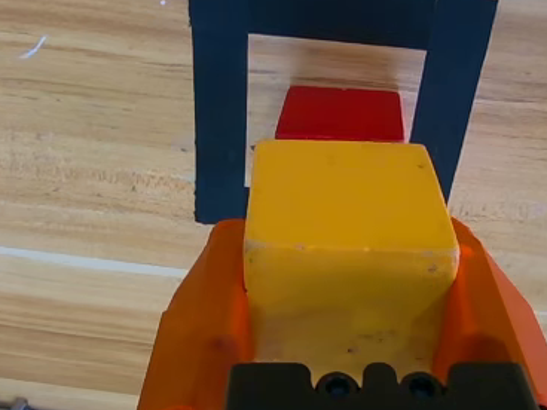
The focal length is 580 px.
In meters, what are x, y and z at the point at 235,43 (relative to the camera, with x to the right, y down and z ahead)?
(-0.013, -0.057, 0.206)

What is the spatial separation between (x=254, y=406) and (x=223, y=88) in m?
0.154

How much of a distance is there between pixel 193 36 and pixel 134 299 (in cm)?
13.1

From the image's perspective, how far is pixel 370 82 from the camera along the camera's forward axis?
0.206 m

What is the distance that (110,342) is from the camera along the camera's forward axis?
29.7 cm

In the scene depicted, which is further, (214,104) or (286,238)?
(214,104)

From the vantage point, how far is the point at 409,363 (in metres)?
0.132

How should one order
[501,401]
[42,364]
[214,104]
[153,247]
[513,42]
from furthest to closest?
[42,364] > [153,247] > [214,104] > [513,42] > [501,401]

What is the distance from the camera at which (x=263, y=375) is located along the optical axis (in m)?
0.084

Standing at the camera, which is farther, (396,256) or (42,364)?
(42,364)

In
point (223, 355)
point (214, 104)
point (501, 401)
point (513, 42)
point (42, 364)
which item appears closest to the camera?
point (501, 401)

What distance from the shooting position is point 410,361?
0.132 meters

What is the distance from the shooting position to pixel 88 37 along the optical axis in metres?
0.212

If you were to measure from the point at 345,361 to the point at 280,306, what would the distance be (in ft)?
0.071

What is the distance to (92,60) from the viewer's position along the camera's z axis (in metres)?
0.217

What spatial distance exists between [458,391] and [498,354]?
0.024 m

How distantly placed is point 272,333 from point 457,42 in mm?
123

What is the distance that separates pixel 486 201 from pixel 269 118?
9.1 cm

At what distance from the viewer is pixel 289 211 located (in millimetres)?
126

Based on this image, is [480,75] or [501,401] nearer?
[501,401]

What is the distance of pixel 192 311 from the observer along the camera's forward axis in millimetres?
114

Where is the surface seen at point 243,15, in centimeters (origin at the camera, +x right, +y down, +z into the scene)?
(-1.0, -6.5, 20.0)

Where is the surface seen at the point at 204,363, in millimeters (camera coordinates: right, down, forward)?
(-12, 27, 101)
